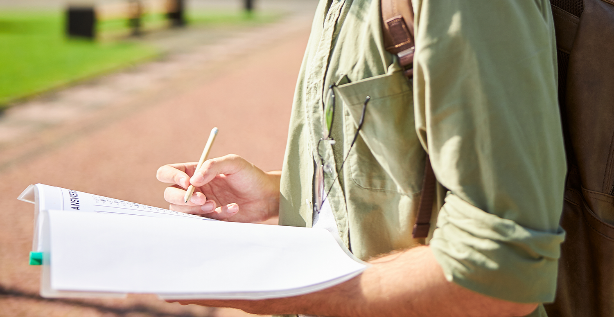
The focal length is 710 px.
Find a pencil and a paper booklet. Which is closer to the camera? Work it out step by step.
Pencil: pixel (201, 161), depth ≈ 79.4 cm
Paper booklet: pixel (175, 252), depth ≈ 56.7 cm
Comparison: 56.7 < 79.4
Closer to the camera: paper booklet
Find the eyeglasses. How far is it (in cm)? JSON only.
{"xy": [331, 142], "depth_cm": 68.1}
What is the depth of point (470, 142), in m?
0.54
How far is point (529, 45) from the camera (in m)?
0.54
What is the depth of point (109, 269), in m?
0.53
